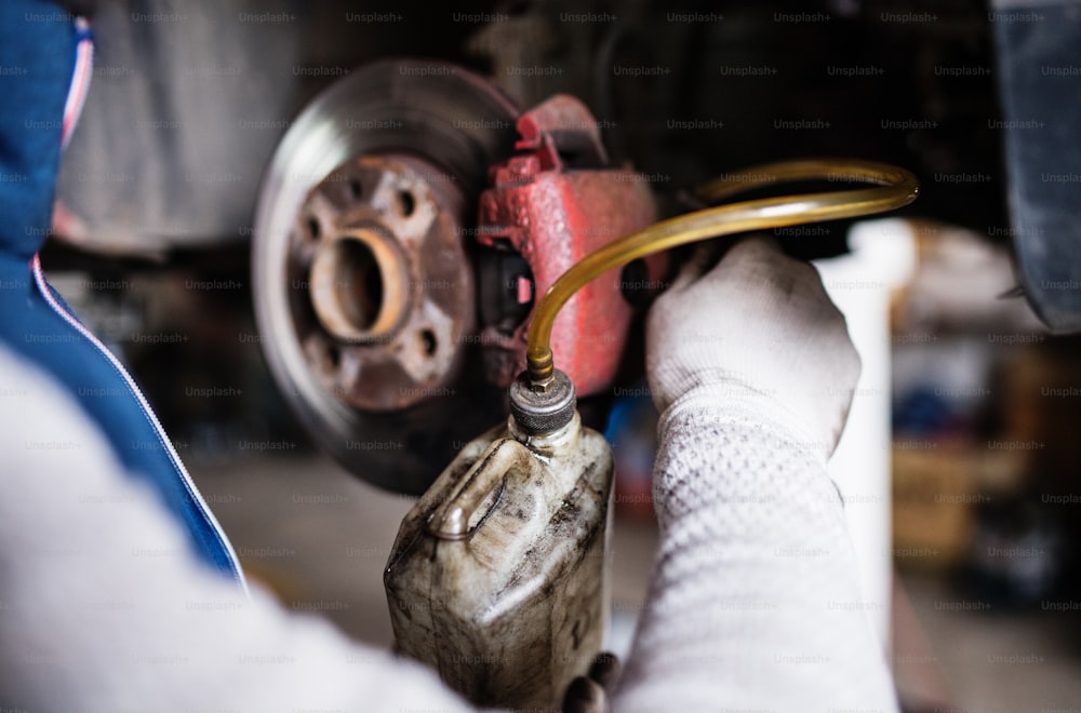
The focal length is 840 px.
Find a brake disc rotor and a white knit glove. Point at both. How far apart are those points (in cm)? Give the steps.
Brake disc rotor: at (382, 267), depth ≈ 49.4 cm
White knit glove: at (755, 344), depth ≈ 45.5 cm
Difference in the image plane ≈ 21.3 cm
Depth difference = 49.4 − 45.5 = 3.9 cm
Total distance = √(difference in the image plane² + depth difference²) = √(21.3² + 3.9²) = 21.7 cm
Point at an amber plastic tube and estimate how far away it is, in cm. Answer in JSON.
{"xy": [730, 224], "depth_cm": 38.8}
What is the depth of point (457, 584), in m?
0.386
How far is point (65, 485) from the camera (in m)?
0.384
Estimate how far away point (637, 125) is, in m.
0.672
